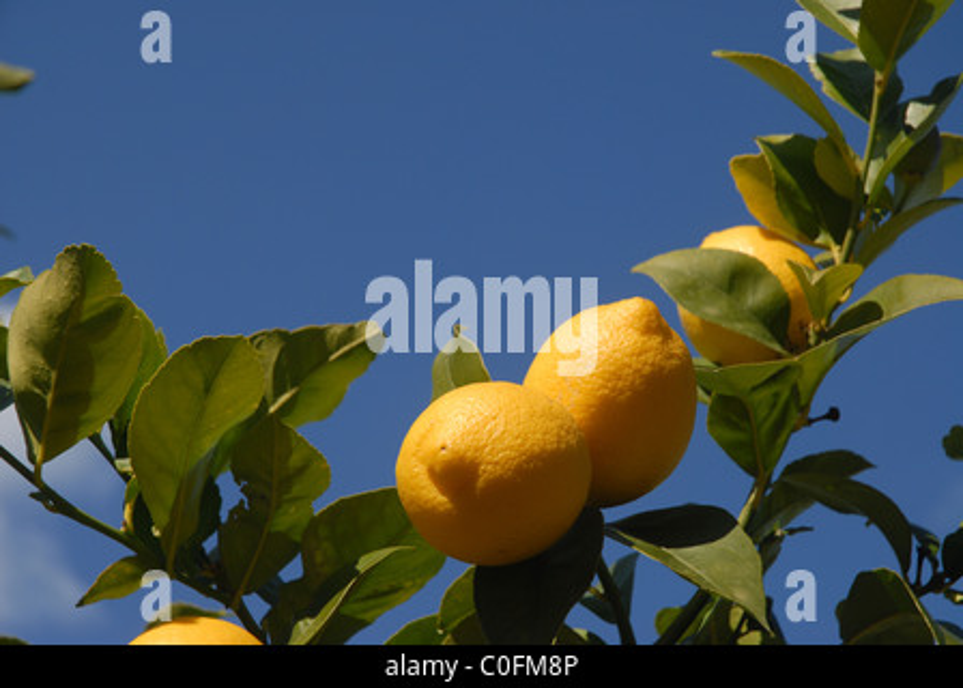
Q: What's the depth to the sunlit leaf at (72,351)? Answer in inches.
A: 25 inches.
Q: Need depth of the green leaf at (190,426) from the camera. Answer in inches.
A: 24 inches.
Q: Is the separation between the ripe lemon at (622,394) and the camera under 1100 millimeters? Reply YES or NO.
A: YES.
